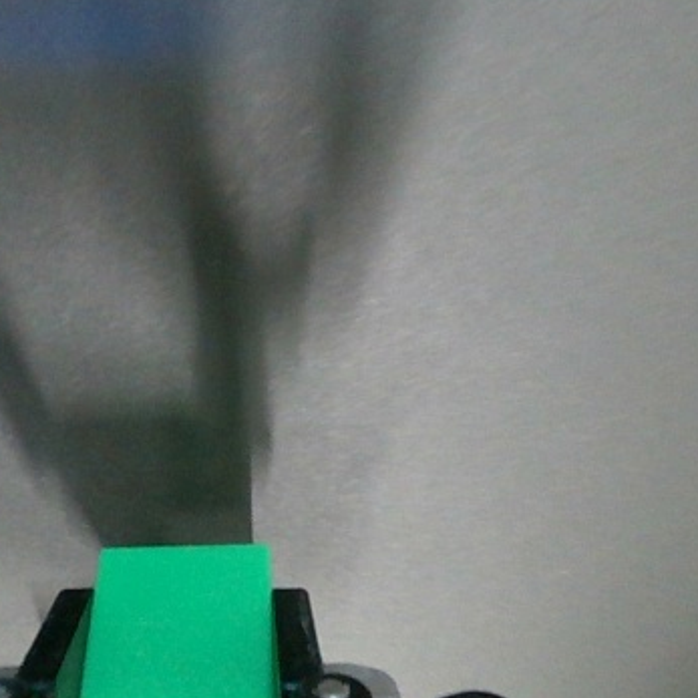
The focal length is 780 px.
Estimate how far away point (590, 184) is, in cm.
12.8
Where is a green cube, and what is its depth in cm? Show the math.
Location: (182, 664)
Edge pixels: (84, 669), (277, 664)
Size in pixels = sqrt((277 - 84)^2 + (669 - 664)^2) = 193 px
Physical size: about 3.4 cm
Distance from the camera = focal length * physical size / size in pixels = 780 * 3.4 / 193 = 13.7 cm
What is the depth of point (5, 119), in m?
0.118
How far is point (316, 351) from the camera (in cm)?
14.9
